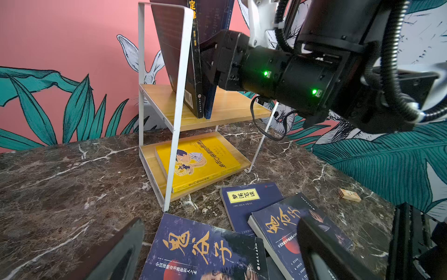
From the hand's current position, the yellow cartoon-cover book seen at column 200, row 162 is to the left.
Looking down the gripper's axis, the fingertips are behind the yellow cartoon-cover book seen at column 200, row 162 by 30 cm.
